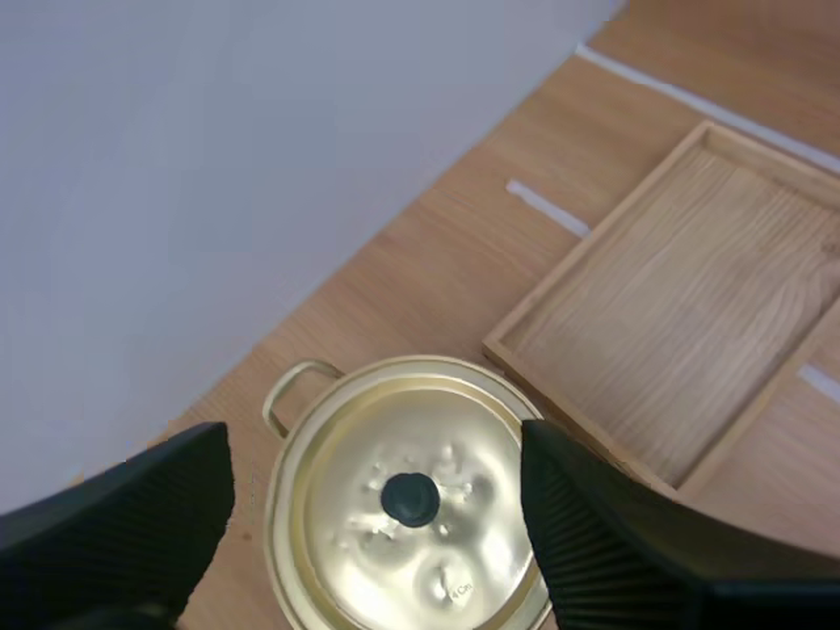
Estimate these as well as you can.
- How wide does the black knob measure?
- 3.1cm
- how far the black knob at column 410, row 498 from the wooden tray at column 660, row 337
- 22.0cm
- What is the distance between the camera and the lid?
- 28.6cm
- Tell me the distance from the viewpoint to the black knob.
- 26.9cm
